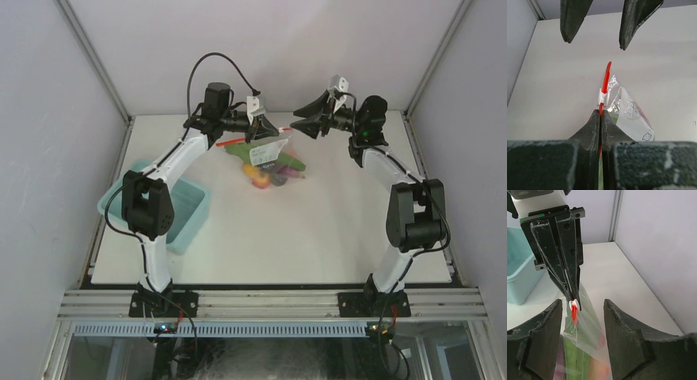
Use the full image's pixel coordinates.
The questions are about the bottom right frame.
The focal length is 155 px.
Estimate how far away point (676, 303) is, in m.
0.495
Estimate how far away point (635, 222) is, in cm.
64.8
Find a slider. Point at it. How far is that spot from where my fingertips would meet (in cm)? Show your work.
Where the fingertips would meet: at (582, 302), depth ≈ 14.9 cm
Slider: at (573, 305), depth ≈ 20.2 cm
Ahead = object depth − fingertip depth = 20.2 − 14.9 = 5.3 cm
Right of the fingertips ≈ -1.2 cm
Down from the fingertips ≈ 0.9 cm
Straight-line distance = √(ahead² + right² + down²) = √(5.3² + (-1.2)² + 0.9²) = 5.5 cm
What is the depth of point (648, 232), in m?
0.577
